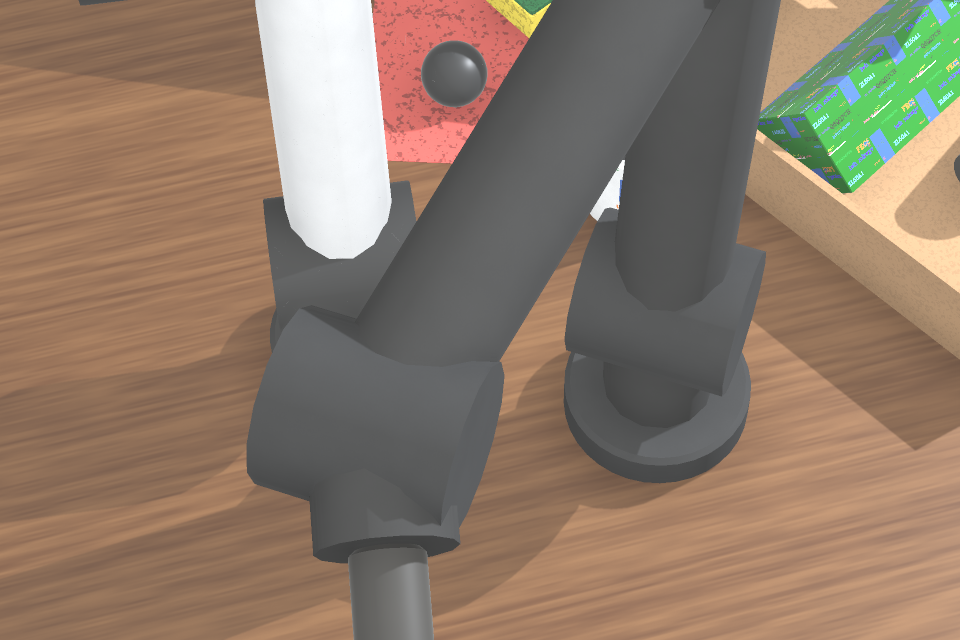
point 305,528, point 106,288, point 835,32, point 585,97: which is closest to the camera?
point 585,97

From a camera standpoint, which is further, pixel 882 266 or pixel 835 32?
pixel 835 32

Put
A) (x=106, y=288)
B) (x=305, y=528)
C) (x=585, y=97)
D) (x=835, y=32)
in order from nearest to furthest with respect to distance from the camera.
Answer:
(x=585, y=97) < (x=305, y=528) < (x=106, y=288) < (x=835, y=32)

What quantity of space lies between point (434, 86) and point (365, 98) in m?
0.326

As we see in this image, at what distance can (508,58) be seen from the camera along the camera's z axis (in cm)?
186.2

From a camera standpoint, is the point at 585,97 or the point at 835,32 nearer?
the point at 585,97

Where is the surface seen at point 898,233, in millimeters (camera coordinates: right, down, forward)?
(320, -66, 1764)

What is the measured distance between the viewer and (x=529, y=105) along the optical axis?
1.231m

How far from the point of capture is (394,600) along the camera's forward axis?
3.975 feet

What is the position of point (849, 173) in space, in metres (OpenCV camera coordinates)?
(0.275, -0.109, 1.721)

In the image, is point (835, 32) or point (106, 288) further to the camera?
point (835, 32)

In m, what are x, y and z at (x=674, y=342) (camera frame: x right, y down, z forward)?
(0.128, 0.015, 1.526)

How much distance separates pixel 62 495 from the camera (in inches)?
65.44

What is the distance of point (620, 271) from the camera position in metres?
1.526

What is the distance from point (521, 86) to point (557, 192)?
0.061 metres

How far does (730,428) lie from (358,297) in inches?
11.24

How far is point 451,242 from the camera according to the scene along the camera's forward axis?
1228 millimetres

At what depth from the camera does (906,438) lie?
5.498 ft

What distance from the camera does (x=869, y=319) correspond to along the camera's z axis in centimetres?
172.9

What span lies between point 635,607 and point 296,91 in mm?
437

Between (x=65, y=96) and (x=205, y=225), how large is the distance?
17.4 centimetres

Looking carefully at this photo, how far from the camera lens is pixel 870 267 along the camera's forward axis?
1720mm

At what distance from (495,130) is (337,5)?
22.5cm
